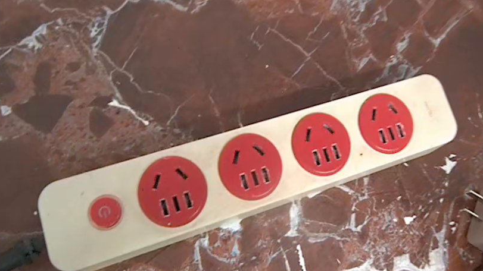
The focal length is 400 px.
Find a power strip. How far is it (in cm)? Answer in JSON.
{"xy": [115, 211], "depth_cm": 21.1}
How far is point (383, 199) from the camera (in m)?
0.274
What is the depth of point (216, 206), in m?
0.223
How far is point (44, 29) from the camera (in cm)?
25.5
